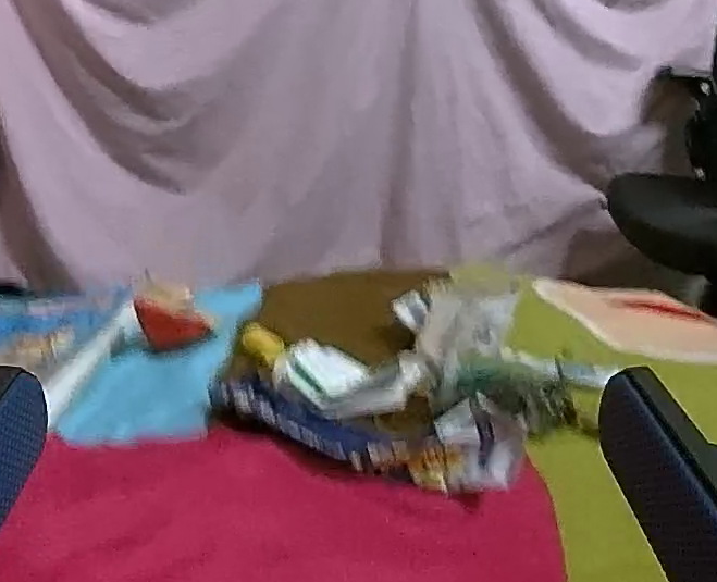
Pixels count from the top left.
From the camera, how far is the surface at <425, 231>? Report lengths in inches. It's roughly 48.7 inches from the lens.
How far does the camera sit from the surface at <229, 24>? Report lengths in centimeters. About 107.0 centimeters.
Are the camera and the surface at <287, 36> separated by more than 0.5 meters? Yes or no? Yes.
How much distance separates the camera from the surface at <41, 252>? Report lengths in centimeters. The camera is 110.7 centimeters from the surface at <41, 252>.
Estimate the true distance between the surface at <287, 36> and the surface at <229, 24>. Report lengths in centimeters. roughly 10.6 centimeters
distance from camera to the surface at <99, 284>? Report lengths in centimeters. That's 114.3 centimeters.
